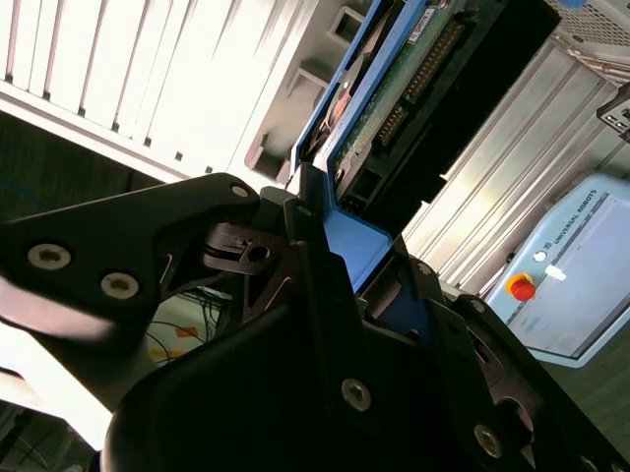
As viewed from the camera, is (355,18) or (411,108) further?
(355,18)

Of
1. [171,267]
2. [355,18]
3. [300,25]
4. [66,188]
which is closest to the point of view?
[171,267]

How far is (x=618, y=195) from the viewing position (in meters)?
0.471

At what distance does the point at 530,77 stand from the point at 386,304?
42.7 centimetres

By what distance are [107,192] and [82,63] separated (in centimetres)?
110.9

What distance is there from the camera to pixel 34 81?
1.430ft

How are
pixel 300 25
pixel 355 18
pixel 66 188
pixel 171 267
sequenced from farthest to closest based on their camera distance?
pixel 66 188
pixel 300 25
pixel 355 18
pixel 171 267

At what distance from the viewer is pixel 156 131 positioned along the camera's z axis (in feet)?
1.528

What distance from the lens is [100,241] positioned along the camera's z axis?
0.242ft

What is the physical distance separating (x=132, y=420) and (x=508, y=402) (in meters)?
0.095

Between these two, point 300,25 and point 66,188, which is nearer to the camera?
point 300,25

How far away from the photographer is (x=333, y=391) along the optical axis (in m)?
0.065

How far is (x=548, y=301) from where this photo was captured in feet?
1.817

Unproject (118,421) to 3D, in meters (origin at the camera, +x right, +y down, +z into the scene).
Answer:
(-0.027, 0.026, 0.054)

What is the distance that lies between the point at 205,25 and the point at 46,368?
0.424 metres

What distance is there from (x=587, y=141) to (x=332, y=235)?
48.5 cm

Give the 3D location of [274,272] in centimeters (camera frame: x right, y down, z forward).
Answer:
(-1.1, 1.1, 10.5)

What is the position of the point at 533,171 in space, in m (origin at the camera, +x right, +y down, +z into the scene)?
(0.278, -0.079, 0.490)

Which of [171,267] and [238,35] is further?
[238,35]

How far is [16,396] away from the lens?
80 mm

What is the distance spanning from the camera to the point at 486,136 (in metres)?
0.467

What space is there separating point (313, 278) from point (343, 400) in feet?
0.096

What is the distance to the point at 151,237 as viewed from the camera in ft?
0.262
